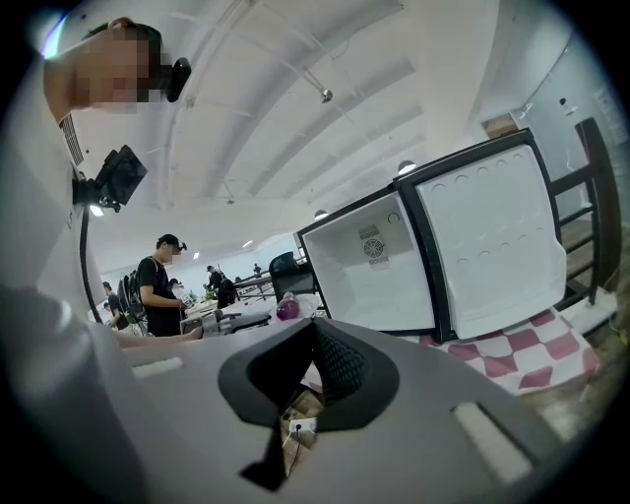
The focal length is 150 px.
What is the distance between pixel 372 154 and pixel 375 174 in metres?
0.755

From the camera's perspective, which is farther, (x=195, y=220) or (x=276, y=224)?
(x=276, y=224)

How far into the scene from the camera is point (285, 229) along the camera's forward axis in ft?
17.048

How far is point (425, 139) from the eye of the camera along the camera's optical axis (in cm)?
312.7

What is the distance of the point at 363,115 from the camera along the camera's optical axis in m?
2.555

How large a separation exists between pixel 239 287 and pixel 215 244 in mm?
2575

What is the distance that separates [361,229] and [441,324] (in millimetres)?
478

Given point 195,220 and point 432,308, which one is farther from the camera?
point 195,220

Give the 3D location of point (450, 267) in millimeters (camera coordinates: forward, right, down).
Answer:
(288, 327, 44)

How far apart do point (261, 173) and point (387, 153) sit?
3.810 metres

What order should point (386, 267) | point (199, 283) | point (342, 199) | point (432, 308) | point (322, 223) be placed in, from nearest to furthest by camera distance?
point (432, 308)
point (322, 223)
point (386, 267)
point (199, 283)
point (342, 199)

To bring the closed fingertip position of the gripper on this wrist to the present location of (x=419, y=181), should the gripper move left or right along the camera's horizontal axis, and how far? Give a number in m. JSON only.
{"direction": "right", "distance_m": 0.250}

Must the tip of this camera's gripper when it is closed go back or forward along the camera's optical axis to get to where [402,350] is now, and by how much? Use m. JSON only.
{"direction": "back", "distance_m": 0.047}

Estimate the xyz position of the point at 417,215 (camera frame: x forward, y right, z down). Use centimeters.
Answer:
(30.7, 24.1, -8.1)

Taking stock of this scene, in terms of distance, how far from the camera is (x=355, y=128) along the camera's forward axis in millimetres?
2932

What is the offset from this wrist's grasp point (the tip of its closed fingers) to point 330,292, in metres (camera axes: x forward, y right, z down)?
(0.514, 0.068, 0.134)

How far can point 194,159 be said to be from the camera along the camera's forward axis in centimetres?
231.0

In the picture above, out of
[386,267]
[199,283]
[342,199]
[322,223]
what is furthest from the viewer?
[342,199]

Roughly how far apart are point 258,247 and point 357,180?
4.266 meters

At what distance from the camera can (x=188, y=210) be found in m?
3.238

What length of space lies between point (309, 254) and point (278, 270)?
0.762 meters

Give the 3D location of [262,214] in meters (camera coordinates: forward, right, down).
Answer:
(4.616, -1.742, -1.142)

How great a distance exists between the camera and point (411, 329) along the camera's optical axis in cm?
40.1

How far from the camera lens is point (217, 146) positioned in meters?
2.306

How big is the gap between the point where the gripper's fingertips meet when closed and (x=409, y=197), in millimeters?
355

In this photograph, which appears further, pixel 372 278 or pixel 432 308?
pixel 372 278

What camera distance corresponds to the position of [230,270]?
4.520 meters
